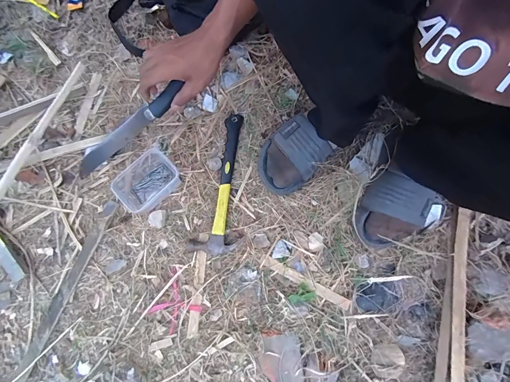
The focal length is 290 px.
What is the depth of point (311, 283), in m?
0.505
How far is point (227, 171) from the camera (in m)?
0.523
